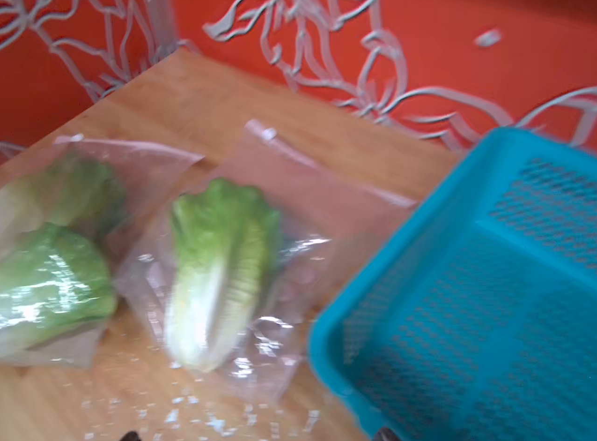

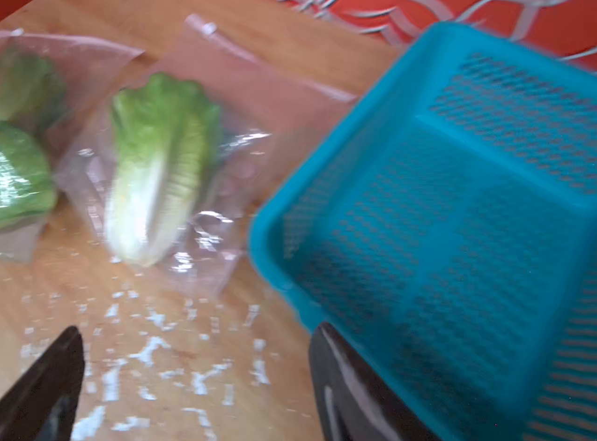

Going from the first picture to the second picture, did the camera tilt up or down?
down
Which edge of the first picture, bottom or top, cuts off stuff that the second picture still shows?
bottom
